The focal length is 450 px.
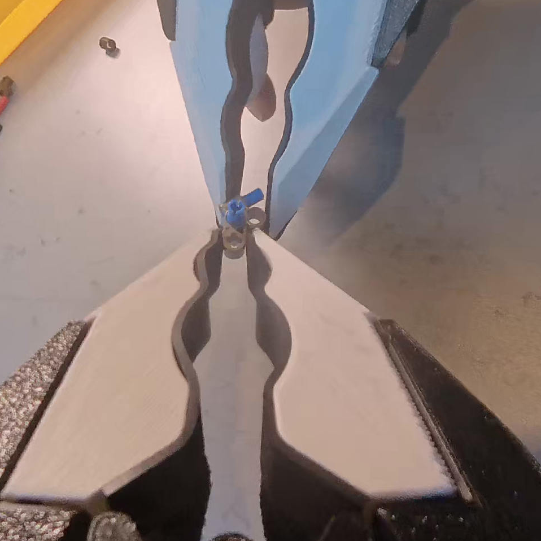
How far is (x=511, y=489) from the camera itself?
6.7 centimetres

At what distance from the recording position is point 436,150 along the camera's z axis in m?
0.201

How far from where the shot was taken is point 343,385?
0.269 ft

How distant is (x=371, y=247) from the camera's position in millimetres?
191

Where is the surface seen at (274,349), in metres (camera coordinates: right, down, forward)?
(0.000, 0.019, 0.108)

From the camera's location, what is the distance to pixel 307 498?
71mm

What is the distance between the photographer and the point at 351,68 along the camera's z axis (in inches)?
5.41

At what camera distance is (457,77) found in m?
0.213

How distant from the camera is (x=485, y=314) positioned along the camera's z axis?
16.9cm

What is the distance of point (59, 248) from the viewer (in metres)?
0.238
